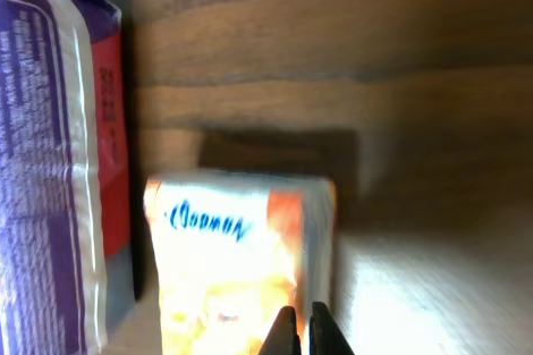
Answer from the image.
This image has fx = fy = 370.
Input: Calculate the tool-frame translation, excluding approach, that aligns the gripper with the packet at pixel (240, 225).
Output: left by 0.6 inches / up by 1.0 inches
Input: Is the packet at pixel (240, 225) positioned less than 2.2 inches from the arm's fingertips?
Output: yep
